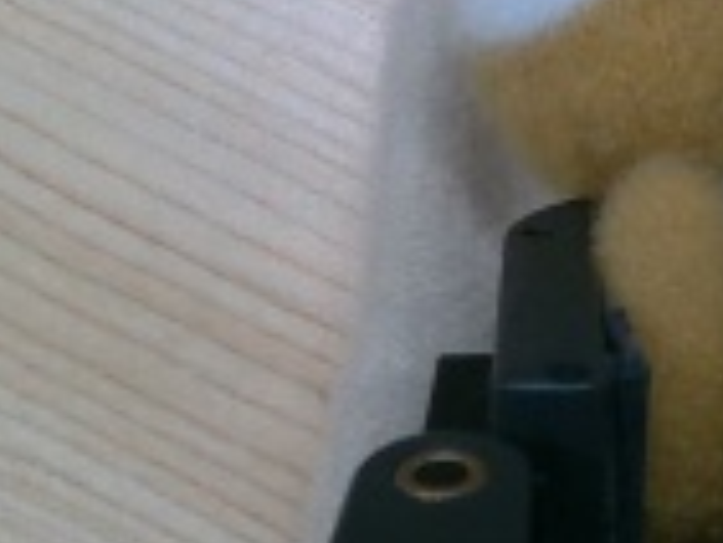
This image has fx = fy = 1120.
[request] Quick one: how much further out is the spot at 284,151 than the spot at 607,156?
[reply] 4.1 cm
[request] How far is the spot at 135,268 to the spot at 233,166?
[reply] 1.6 cm
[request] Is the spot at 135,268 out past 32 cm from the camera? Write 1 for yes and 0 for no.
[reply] 0
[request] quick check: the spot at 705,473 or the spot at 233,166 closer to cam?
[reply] The spot at 705,473
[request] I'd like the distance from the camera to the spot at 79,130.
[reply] 13.9 cm
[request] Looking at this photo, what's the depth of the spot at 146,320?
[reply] 13.0 cm
